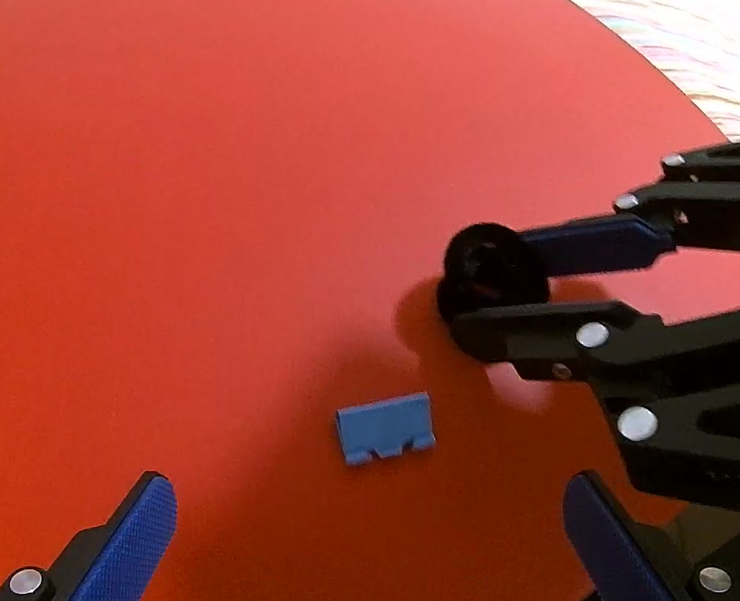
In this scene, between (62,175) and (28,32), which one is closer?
(62,175)

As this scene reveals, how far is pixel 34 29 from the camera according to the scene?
240 mm

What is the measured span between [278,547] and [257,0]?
0.295 meters

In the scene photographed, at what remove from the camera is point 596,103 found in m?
0.233

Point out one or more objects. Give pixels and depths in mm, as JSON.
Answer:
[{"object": "table", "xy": [178, 171], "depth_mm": 172}]

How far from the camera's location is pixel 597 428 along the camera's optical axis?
0.449 feet

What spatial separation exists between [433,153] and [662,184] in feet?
0.309

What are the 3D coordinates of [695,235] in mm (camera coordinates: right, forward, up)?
(95, 117, 21)

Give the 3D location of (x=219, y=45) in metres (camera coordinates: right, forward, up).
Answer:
(-0.079, 0.222, 0.137)

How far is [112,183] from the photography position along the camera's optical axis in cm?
16.7

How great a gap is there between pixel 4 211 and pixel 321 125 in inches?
5.54

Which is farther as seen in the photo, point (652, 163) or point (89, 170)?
point (652, 163)

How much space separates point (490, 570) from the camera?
0.369 feet

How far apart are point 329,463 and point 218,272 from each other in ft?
0.232

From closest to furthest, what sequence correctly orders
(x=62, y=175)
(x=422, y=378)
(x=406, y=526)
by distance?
(x=406, y=526) → (x=422, y=378) → (x=62, y=175)

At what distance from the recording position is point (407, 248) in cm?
16.3

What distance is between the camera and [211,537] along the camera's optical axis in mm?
110

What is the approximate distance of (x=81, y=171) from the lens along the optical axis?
0.558 ft
